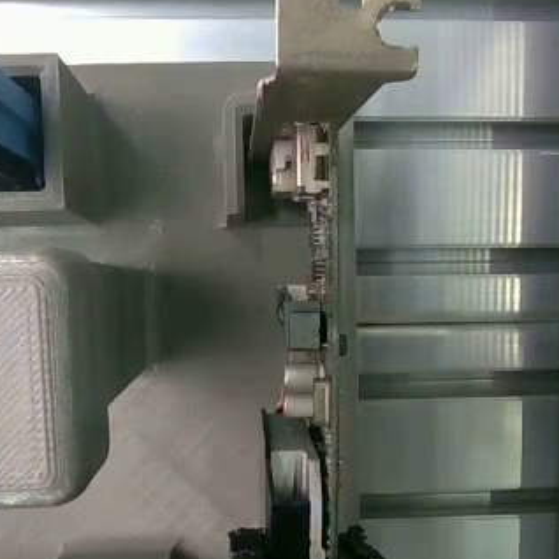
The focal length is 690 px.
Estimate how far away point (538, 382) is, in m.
0.23
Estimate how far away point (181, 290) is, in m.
0.21
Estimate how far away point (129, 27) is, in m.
0.21
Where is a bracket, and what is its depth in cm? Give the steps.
Position in the image: (326, 58)
Endpoints: (276, 66), (417, 66)
Apparent size = 417 - 276 = 141 px
True size ≈ 1.9 cm
Distance from the camera = focal length × true size / apparent size = 690 × 1.9 / 141 = 9.3 cm
